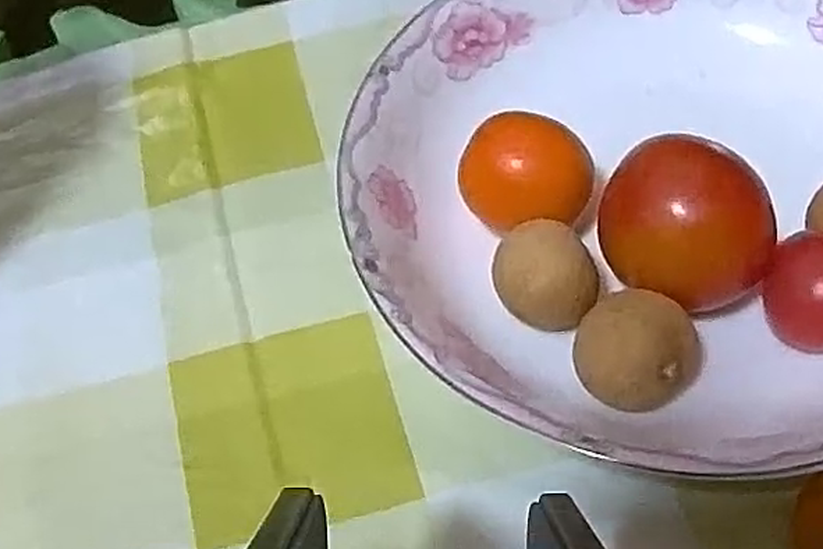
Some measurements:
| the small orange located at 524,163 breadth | 3 centimetres |
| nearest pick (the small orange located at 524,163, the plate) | The small orange |
